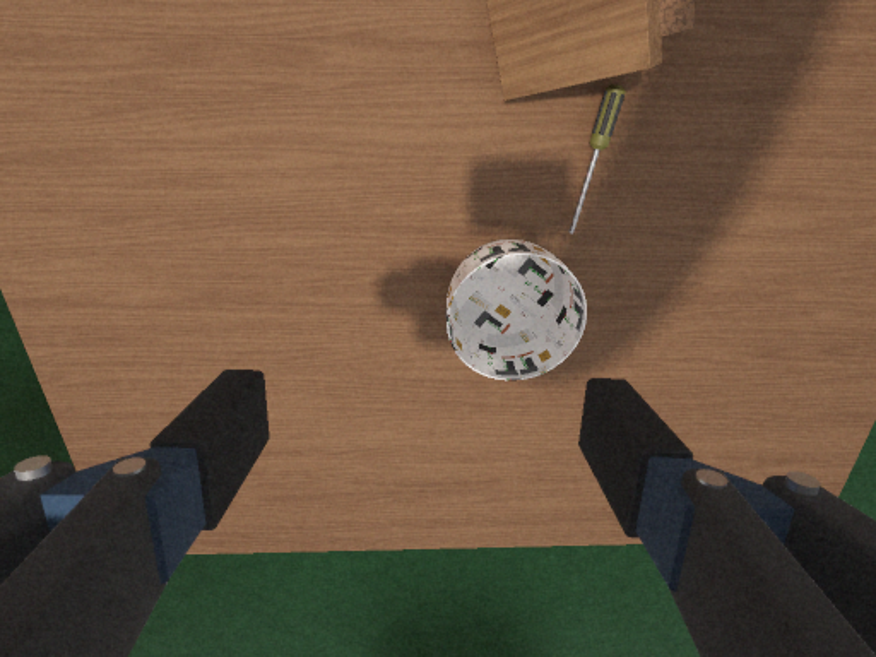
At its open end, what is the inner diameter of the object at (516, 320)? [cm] 10cm
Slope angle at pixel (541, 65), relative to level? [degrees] 41 degrees
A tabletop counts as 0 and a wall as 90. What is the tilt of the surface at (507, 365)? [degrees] 87 degrees
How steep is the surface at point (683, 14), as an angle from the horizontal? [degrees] 0 degrees
